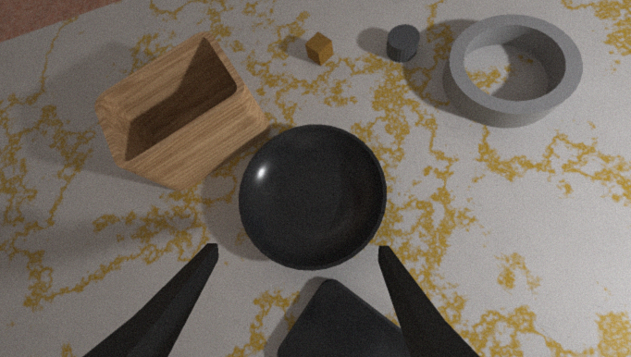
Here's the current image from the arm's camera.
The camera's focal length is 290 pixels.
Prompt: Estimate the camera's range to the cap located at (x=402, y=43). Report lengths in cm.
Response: Around 27.0 centimetres.

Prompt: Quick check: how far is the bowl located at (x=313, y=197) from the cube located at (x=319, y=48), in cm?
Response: Around 14.7 centimetres.

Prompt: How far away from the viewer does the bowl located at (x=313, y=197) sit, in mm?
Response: Around 254 millimetres.

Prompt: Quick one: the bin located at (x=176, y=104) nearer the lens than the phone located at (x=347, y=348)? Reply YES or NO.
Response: NO.

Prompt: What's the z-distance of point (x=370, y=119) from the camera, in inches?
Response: Around 10.7 inches.

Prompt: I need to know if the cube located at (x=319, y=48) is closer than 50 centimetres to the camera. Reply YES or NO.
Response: YES.

